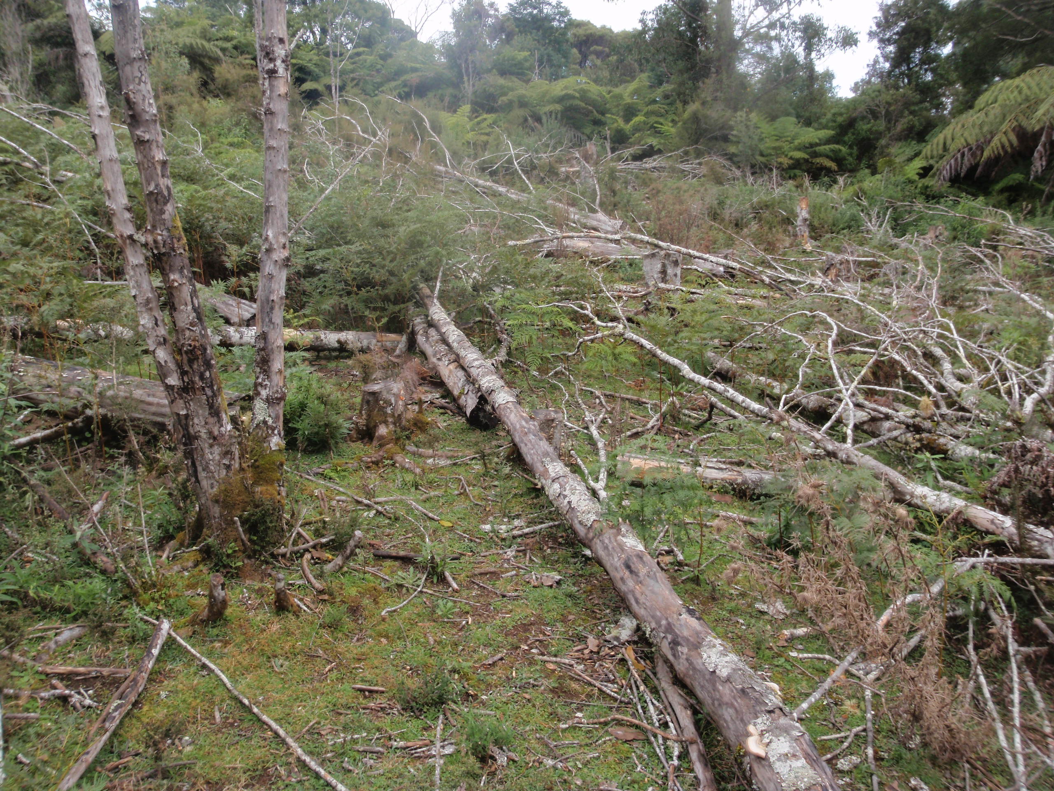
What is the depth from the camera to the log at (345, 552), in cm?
339.5
